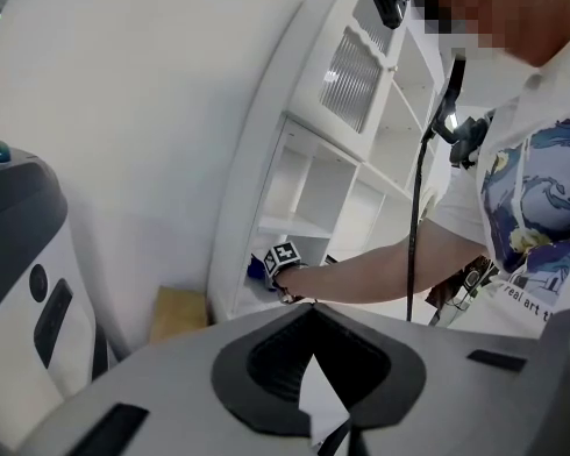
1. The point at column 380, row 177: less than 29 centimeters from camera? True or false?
false
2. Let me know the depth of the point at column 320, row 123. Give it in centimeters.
around 34.0 centimeters
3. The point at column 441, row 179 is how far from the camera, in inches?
around 59.0 inches
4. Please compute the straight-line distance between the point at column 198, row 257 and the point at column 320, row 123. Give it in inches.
around 22.6 inches
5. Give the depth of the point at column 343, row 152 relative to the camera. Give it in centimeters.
around 41.9 centimeters
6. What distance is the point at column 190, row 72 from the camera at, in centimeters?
around 38.5 centimeters
